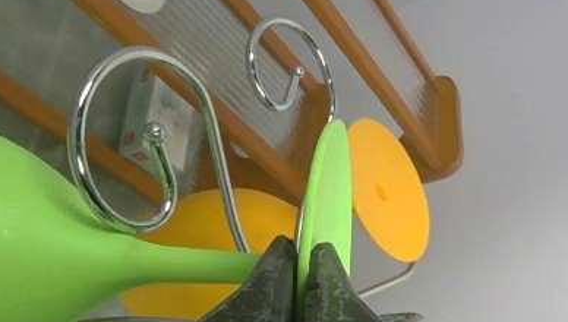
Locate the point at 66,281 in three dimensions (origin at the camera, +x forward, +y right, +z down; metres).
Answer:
(0.155, -0.052, 0.029)

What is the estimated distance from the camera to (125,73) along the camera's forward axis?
661mm

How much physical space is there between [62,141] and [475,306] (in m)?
0.507

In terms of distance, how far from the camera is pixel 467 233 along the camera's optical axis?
2.567ft

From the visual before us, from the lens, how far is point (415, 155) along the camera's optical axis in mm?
538

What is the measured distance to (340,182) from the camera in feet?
0.552

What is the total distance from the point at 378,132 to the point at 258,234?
0.083 meters

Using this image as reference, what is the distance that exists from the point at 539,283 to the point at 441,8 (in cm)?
39.6

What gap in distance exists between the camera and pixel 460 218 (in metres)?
0.791

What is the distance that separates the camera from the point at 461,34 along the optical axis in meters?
0.845

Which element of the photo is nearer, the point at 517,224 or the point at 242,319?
the point at 242,319

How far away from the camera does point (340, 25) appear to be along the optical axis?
0.418 m

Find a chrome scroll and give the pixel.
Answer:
(138, 135)

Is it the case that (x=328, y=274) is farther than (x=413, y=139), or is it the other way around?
(x=413, y=139)

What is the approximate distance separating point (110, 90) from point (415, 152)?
1.004ft

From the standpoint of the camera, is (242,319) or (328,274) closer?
(242,319)

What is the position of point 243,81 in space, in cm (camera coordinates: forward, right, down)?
(58.8, -3.5, -7.3)

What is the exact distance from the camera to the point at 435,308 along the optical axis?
0.783 metres
